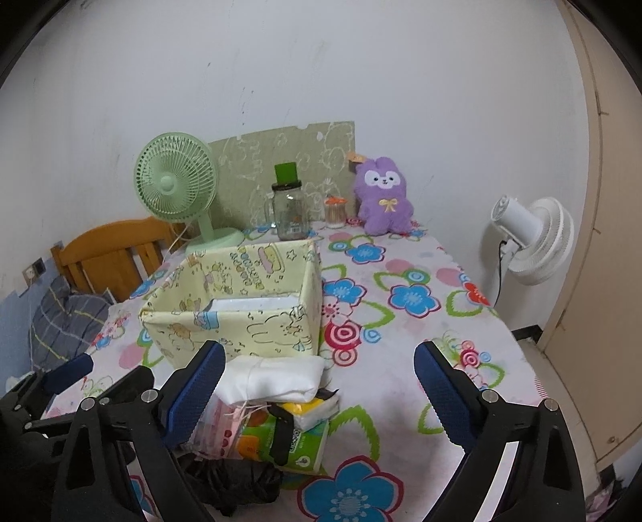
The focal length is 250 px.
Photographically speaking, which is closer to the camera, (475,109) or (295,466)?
(295,466)

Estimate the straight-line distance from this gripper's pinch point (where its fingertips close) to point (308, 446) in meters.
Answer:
0.111

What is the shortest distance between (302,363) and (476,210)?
0.775m

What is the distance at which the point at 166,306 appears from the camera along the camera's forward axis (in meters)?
0.269

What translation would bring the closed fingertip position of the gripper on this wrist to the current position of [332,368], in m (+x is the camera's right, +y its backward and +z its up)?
(0.014, -0.138, -0.069)

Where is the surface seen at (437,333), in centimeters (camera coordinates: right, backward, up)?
(15.4, -28.9, -7.5)

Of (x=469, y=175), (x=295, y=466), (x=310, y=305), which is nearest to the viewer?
(x=295, y=466)

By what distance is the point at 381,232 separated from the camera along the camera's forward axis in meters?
0.570

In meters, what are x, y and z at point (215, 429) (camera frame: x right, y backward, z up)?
(-0.095, -0.180, -0.141)

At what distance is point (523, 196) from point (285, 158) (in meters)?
0.836

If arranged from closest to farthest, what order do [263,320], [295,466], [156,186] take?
1. [295,466]
2. [263,320]
3. [156,186]

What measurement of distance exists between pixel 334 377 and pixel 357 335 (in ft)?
0.229

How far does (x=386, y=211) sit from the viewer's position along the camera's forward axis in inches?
21.67

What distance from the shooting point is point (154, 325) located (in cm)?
22.3

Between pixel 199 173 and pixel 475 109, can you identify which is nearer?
pixel 199 173

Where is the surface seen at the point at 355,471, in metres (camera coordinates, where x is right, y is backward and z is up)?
(0.031, -0.160, -0.168)

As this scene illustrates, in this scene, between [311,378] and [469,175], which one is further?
[469,175]

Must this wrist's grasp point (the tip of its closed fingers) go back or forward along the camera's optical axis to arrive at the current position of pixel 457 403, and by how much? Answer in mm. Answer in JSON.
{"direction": "back", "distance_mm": 63}

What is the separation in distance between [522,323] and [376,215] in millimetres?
1092

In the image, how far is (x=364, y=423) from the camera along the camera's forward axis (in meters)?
0.203

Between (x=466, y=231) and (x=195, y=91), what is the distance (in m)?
0.967

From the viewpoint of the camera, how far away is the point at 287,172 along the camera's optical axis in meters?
0.527

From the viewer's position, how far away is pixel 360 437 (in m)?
0.190

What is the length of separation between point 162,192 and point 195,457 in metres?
0.502

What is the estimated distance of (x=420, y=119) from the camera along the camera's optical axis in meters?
0.553

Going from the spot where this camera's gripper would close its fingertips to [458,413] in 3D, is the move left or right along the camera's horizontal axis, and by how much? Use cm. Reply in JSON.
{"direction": "right", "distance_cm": 4.6}

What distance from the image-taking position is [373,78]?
1.639ft
